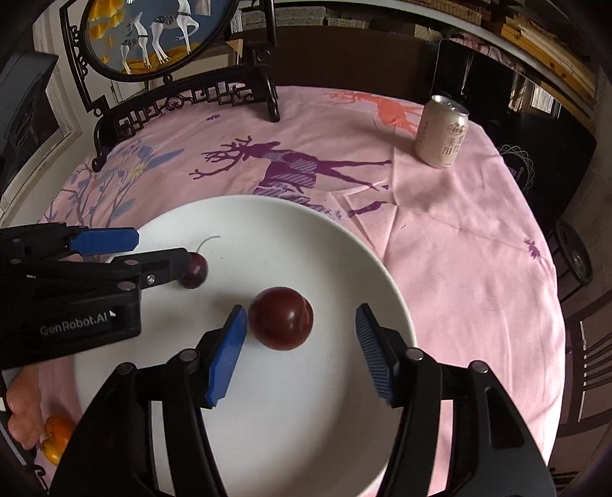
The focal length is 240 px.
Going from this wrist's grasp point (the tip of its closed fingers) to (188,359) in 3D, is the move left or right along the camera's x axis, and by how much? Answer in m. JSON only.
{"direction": "left", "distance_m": 0.041}

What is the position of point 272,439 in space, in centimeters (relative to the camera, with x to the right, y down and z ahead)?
(-1.9, 12.1, 11.3)

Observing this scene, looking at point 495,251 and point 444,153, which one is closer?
point 495,251

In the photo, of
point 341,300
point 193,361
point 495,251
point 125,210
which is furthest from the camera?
point 125,210

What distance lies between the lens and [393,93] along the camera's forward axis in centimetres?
74.9

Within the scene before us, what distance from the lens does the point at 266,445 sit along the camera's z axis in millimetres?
110

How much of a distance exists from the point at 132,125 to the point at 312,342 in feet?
1.685

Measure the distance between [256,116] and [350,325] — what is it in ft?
1.182

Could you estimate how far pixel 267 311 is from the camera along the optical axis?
0.126m

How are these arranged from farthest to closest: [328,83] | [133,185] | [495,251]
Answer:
1. [328,83]
2. [133,185]
3. [495,251]

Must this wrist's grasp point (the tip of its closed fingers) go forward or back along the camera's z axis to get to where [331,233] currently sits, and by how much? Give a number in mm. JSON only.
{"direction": "forward", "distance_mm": 40}

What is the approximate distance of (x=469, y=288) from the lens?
168 millimetres

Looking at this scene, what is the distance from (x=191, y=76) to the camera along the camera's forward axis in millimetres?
298

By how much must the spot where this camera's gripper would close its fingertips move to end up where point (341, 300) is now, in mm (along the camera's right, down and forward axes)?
(25, -2, 30)

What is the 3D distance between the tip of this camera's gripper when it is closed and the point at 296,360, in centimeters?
4.0

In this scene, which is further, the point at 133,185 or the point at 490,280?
the point at 133,185

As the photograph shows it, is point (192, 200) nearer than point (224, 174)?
Yes

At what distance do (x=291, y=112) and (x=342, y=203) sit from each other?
0.809ft

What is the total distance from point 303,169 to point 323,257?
0.412 ft

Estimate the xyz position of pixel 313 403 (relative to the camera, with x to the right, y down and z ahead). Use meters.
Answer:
(0.007, 0.098, 0.127)

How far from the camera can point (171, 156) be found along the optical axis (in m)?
0.288

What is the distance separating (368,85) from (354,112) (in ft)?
2.039

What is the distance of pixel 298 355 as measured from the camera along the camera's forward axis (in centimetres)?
14.6

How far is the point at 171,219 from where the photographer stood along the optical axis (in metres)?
0.181

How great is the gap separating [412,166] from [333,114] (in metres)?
0.170

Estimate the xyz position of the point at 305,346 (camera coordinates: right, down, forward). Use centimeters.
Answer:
(0.2, 6.5, 14.9)

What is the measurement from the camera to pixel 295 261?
179 millimetres
